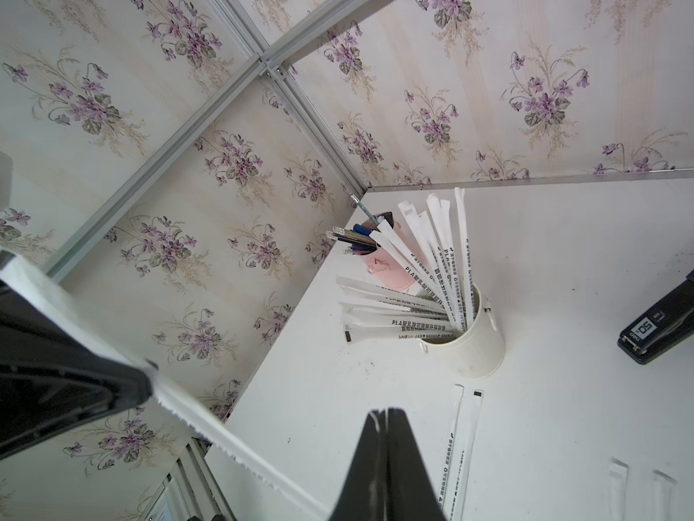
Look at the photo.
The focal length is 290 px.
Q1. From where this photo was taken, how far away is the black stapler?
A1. Estimated at 29.6cm.

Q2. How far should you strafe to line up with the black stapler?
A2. About 31.3cm right.

